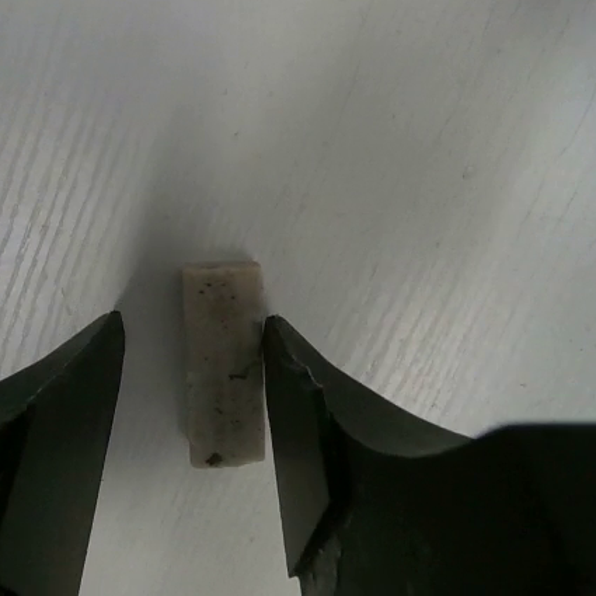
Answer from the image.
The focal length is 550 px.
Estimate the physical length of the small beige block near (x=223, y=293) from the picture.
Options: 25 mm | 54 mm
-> 54 mm
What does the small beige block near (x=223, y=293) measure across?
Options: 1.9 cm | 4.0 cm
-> 1.9 cm
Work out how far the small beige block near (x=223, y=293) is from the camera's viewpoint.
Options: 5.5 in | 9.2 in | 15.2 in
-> 5.5 in
